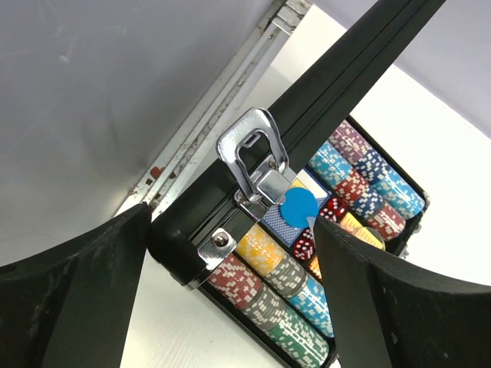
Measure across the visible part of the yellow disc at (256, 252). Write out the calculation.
Actual span ≈ 3.8 cm
Endpoints: (247, 262), (272, 238)
Apparent span = √((272 − 247)² + (262 − 238)²) = 35 px
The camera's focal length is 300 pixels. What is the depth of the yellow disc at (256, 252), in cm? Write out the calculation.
Distance from the camera = focal length × actual span / apparent span = 300 × 3.8 / 35 = 32.6 cm
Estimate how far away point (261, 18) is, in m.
0.459
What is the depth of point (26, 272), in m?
0.071
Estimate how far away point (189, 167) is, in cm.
37.3
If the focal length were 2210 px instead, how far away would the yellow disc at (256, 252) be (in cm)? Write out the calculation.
Distance from the camera = focal length × actual span / apparent span = 2210 × 3.8 / 35 = 239.9 cm
